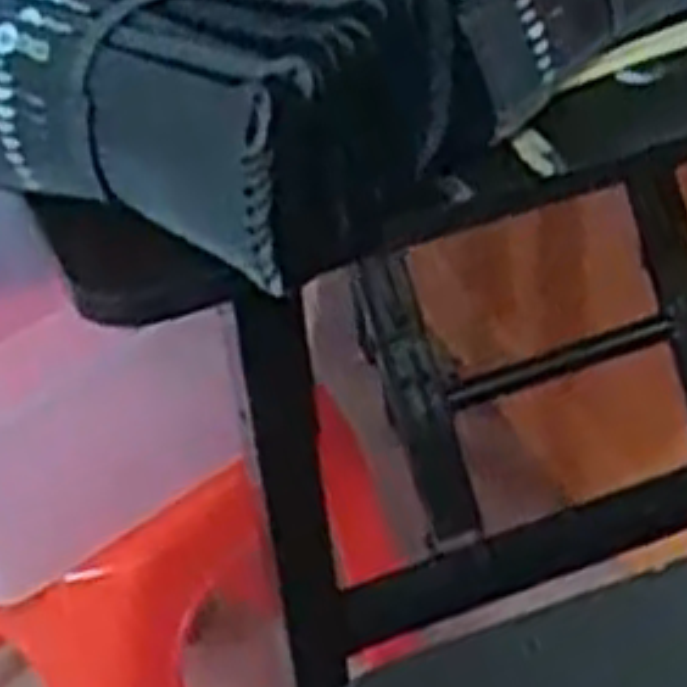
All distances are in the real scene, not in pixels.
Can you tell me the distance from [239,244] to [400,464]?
10.80 inches

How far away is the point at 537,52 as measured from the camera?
686 mm

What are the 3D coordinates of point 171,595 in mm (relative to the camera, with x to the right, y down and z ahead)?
(-102, 150, 925)

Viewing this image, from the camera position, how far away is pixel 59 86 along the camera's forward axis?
0.656m

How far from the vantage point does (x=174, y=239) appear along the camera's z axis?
643 mm

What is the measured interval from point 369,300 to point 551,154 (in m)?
0.118

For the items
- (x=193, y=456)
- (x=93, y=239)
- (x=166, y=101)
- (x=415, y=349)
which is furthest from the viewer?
(x=193, y=456)

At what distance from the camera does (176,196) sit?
62.1 centimetres

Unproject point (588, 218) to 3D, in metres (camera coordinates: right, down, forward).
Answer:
(0.245, -0.125, 1.541)

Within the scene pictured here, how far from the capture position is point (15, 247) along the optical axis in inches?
40.61

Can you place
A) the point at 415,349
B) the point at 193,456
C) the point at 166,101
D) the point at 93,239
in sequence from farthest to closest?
the point at 193,456, the point at 415,349, the point at 93,239, the point at 166,101

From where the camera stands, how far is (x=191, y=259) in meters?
0.642

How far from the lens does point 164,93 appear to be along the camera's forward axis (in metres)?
0.619

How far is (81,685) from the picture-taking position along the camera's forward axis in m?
0.947

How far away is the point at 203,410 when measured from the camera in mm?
902

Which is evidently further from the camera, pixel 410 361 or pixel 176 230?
pixel 410 361

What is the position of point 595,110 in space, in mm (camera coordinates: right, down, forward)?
(119, -110, 728)

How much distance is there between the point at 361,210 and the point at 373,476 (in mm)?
261

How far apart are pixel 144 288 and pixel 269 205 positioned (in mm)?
96

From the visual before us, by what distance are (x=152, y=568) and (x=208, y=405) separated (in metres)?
0.103

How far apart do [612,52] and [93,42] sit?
0.808 feet

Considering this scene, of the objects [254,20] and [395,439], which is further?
[395,439]

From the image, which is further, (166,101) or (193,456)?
(193,456)
